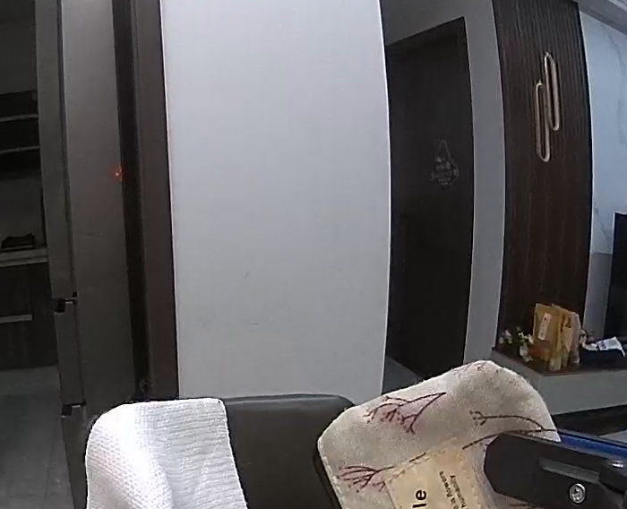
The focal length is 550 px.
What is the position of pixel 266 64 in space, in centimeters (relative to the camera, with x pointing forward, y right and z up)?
(135.1, -9.2, 48.7)

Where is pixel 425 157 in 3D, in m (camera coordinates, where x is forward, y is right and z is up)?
(3.351, 0.709, 0.616)

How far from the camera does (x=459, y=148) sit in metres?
3.009

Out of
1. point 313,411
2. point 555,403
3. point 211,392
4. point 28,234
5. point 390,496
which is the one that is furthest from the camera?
point 28,234

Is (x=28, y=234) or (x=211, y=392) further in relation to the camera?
(x=28, y=234)

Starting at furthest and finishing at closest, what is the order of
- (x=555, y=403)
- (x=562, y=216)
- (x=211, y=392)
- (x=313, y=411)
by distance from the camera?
(x=562, y=216) → (x=555, y=403) → (x=211, y=392) → (x=313, y=411)

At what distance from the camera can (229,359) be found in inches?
54.75

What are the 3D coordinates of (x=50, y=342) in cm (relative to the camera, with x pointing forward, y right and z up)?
(296.1, -154.4, -48.8)

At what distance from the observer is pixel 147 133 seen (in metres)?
1.262

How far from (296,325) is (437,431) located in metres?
1.292

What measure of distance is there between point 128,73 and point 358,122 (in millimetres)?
594

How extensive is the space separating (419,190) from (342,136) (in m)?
2.097

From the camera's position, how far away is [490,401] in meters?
0.161

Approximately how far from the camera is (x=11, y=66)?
2.902 m

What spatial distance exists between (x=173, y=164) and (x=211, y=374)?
1.776ft

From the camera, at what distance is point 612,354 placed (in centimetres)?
259.2

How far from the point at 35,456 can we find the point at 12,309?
118.4 cm

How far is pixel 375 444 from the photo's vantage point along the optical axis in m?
0.172

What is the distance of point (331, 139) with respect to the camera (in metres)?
1.431

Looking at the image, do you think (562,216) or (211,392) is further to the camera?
(562,216)

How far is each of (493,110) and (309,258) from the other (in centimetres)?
173.5

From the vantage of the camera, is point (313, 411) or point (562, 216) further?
point (562, 216)

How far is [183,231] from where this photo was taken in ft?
4.314
